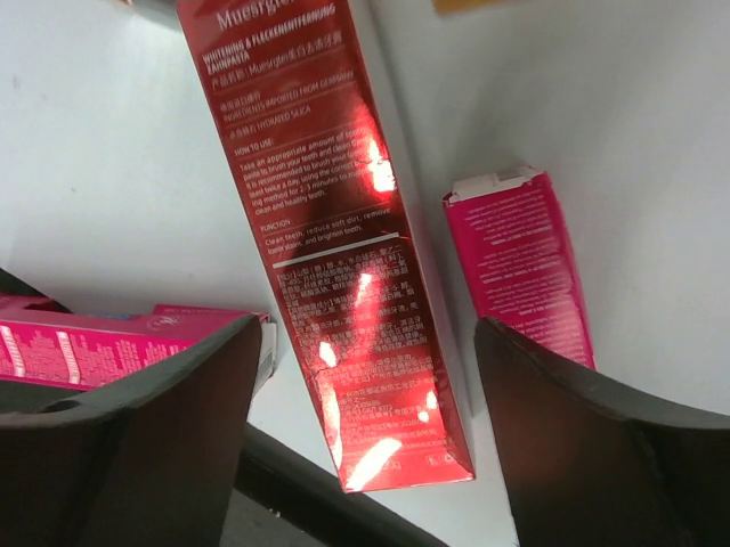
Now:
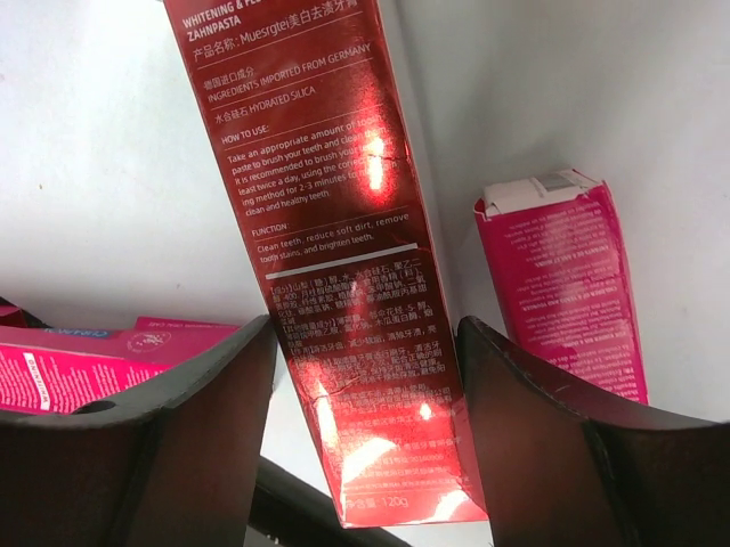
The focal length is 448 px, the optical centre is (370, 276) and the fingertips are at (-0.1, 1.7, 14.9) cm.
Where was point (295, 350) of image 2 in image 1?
[299, 329]
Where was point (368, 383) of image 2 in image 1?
[362, 355]
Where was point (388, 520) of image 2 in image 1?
[384, 483]
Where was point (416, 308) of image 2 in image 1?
[399, 287]
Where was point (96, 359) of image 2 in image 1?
[120, 336]
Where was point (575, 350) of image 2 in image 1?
[529, 317]
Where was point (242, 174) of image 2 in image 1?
[252, 180]
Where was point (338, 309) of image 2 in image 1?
[334, 291]
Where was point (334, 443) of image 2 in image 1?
[334, 412]
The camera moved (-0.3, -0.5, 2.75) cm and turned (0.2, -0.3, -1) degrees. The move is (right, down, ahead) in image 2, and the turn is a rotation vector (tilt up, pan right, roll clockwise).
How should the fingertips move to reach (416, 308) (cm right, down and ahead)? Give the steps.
Same point in image 1: (399, 287)
Lens distortion: small
Without the rotation = (399, 287) rotated by (-0.2, 0.3, 1) degrees = (401, 289)
Parallax in y = 289 - 308 = -19 px
Pixels from centre = 289 - 276 = 13 px
Depth = (focal length * move down - pixels from centre * move ahead) / parallax = (448 * (-0.5) - 13 * 2.75) / (-19) = (-224 - 35.75) / (-19) = -259.75 / (-19) = 13.7 cm
Right of the camera = (x - centre x) * depth / focal length = (416 - 370) * 13.7 / 448 = 1.4 cm
Down from the camera = (y - centre y) * depth / focal length = (308 - 276) * 13.7 / 448 = 1.0 cm
Offset = (right, down, depth) - fingertips = (1.4, 1.0, 13.7) - (-0.1, 1.7, 14.9) = (1.5, -0.7, -1.2) cm
If I closed now, would that point be between the fingertips? maybe
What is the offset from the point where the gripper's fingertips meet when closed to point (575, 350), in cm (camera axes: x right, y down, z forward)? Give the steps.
Same point in image 1: (529, 317)
Lens distortion: small
Without the rotation = (529, 317) rotated by (-0.2, 0.3, 1) degrees = (531, 321)
Parallax in x = 531 - 575 = -44 px
Pixels from centre = 531 - 370 = 161 px
Depth = (focal length * move right - pixels from centre * move ahead) / parallax = (448 * (-0.3) - 161 * 2.75) / (-44) = (-134.4 - 442.75) / (-44) = -577.15 / (-44) = 13.1 cm
Right of the camera = (x - centre x) * depth / focal length = (575 - 370) * 13.1 / 448 = 6.0 cm
Down from the camera = (y - centre y) * depth / focal length = (350 - 276) * 13.1 / 448 = 2.2 cm
Offset = (right, down, depth) - fingertips = (6.0, 2.2, 13.1) - (-0.1, 1.7, 14.9) = (6.1, 0.5, -1.8) cm
If I closed now, would that point be between the fingertips? no
